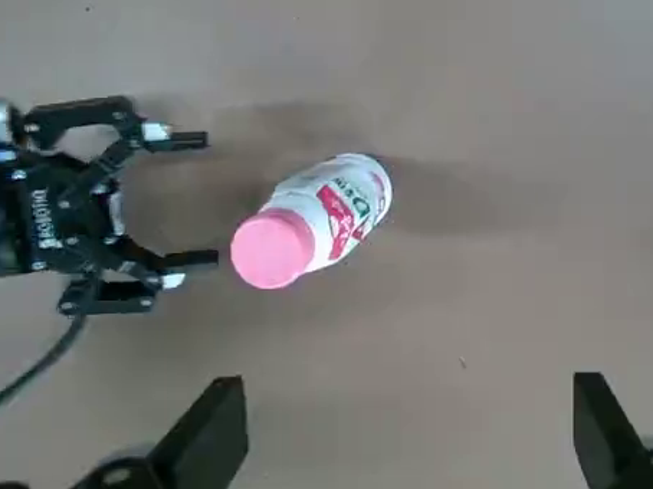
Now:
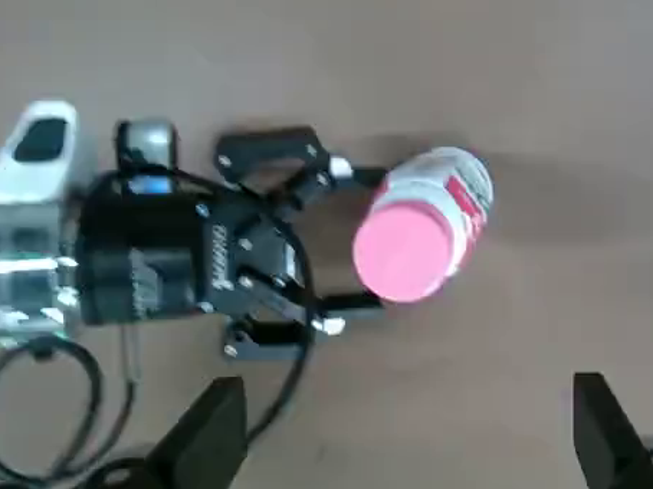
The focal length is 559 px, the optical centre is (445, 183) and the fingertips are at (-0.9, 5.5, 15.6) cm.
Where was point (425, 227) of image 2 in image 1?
[283, 233]
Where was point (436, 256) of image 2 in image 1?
[293, 256]
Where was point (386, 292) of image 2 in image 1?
[251, 281]
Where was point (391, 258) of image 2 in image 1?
[257, 255]
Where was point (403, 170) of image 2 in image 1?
[292, 179]
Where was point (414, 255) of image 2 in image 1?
[274, 255]
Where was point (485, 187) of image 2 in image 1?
[373, 190]
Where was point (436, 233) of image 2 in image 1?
[293, 238]
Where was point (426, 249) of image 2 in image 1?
[284, 250]
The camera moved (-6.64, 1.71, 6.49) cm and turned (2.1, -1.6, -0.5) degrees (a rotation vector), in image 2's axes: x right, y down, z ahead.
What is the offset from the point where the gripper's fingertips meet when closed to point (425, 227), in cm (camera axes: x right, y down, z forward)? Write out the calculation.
Match in image 1: (283, 233)
Lens distortion: small
Corrected for the turn = (283, 233) rotated by (-2.1, 1.6, 0.5) degrees = (299, 252)
Parallax in x = 299 − 425 = -126 px
Pixels from centre = 299 − 445 = -146 px
Depth = (focal length × move right − pixels from centre × move ahead) / parallax = (559 × (-6.64) − (-146) × 6.49) / (-126) = (-3711.76 − (-947.54)) / (-126) = -2764.22 / (-126) = 21.9 cm
Right of the camera = (x − centre x) × depth / focal length = (425 − 445) × 21.9 / 559 = -0.8 cm
Down from the camera = (y − centre y) × depth / focal length = (227 − 183) × 21.9 / 559 = 1.7 cm
Offset = (right, down, depth) − fingertips = (-0.8, 1.7, 21.9) − (-0.9, 5.5, 15.6) = (0.1, -3.8, 6.3) cm
Between the fingers? no
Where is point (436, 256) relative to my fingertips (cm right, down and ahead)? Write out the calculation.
Match in image 1: (293, 256)
Lens distortion: small
Corrected for the turn = (293, 256) rotated by (-2.1, 1.6, 0.5) degrees = (308, 275)
Parallax in x = 308 − 436 = -128 px
Pixels from centre = 308 − 445 = -137 px
Depth = (focal length × move right − pixels from centre × move ahead) / parallax = (559 × (-6.64) − (-137) × 6.49) / (-128) = (-3711.76 − (-889.13)) / (-128) = -2822.63 / (-128) = 22.1 cm
Right of the camera = (x − centre x) × depth / focal length = (436 − 445) × 22.1 / 559 = -0.4 cm
Down from the camera = (y − centre y) × depth / focal length = (256 − 183) × 22.1 / 559 = 2.9 cm
Offset = (right, down, depth) − fingertips = (-0.4, 2.9, 22.1) − (-0.9, 5.5, 15.6) = (0.5, -2.6, 6.5) cm
Between the fingers? no
